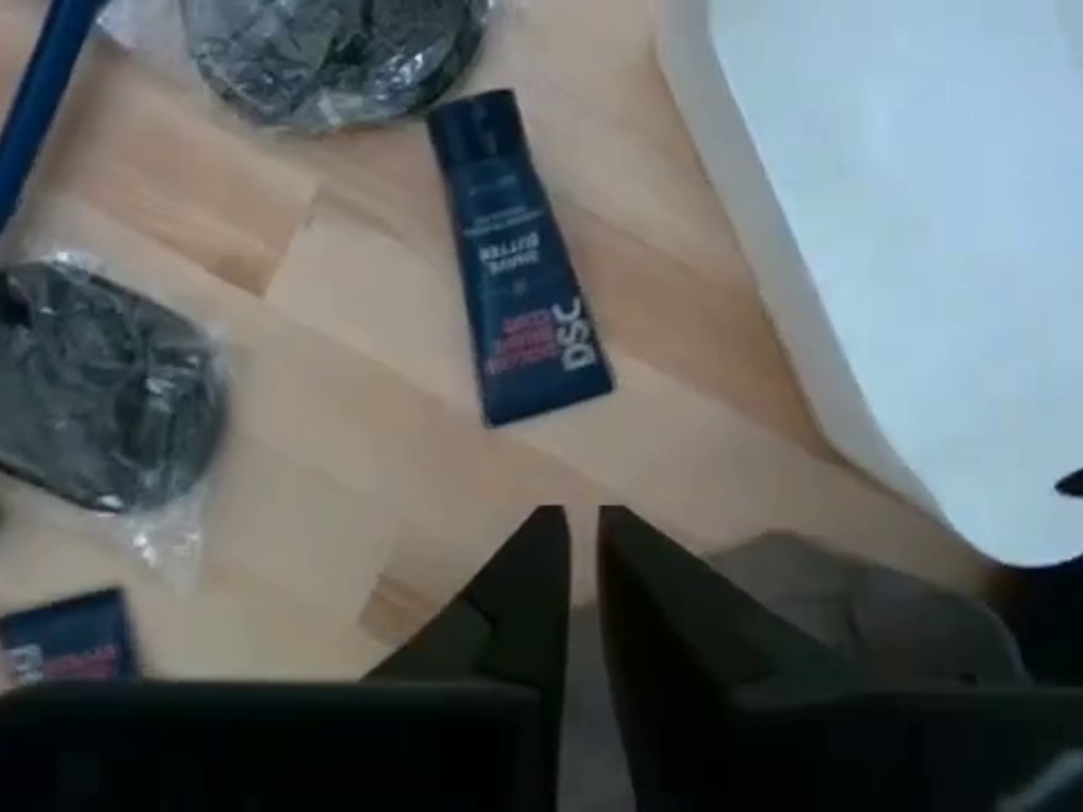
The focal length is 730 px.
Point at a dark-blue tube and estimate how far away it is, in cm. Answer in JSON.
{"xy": [517, 258], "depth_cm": 23.9}
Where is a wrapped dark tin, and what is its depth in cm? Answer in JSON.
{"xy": [77, 380], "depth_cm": 23.5}
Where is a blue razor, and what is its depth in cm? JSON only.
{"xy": [16, 149], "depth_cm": 22.1}
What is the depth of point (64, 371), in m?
0.235
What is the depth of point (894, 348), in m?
0.253
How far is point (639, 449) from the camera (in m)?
0.256
